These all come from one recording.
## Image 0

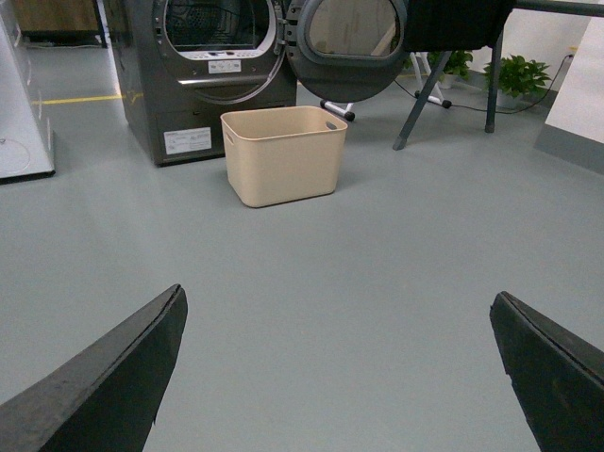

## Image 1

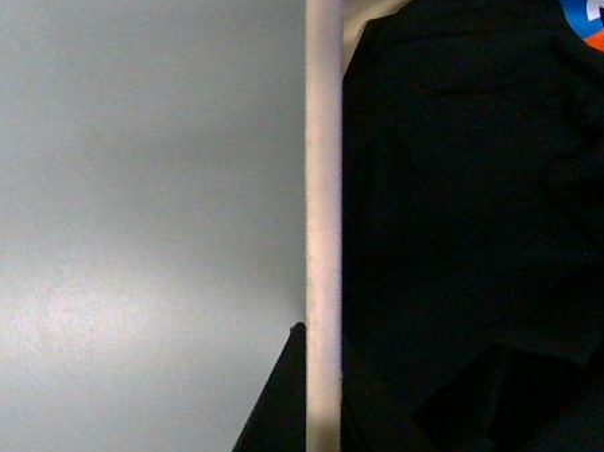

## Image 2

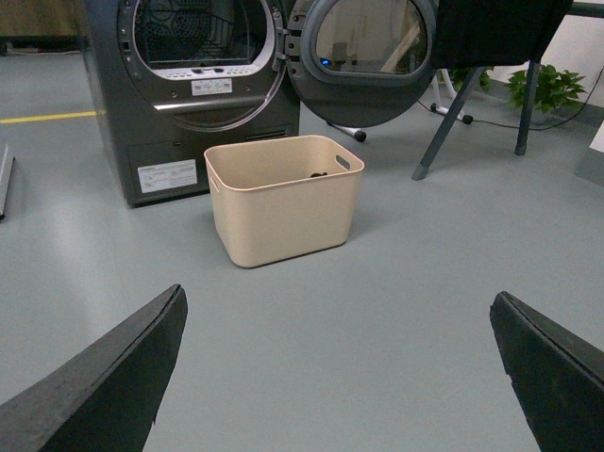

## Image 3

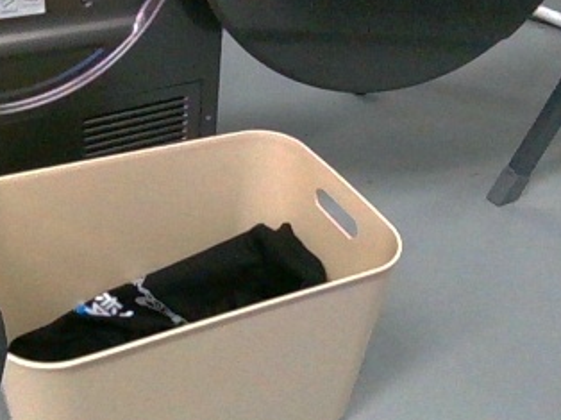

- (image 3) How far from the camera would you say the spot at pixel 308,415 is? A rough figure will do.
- approximately 27 inches
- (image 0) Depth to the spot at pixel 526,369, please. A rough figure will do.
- approximately 3 inches
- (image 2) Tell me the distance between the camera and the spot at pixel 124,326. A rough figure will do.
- approximately 3 inches
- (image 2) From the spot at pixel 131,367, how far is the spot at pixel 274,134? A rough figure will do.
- approximately 49 inches
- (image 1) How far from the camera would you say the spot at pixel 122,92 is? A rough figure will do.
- approximately 13 inches
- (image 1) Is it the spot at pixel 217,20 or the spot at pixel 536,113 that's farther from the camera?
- the spot at pixel 217,20
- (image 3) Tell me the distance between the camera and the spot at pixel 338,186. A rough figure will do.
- approximately 30 inches
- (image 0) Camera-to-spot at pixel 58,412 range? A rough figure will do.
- approximately 2 inches
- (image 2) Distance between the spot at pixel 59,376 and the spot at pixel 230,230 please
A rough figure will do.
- approximately 34 inches
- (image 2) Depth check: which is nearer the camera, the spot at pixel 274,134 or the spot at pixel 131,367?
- the spot at pixel 131,367
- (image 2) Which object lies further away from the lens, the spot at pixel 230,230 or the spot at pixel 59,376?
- the spot at pixel 230,230
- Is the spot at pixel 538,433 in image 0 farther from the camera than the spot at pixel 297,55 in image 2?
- no
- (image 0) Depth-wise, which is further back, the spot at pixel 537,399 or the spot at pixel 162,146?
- the spot at pixel 162,146
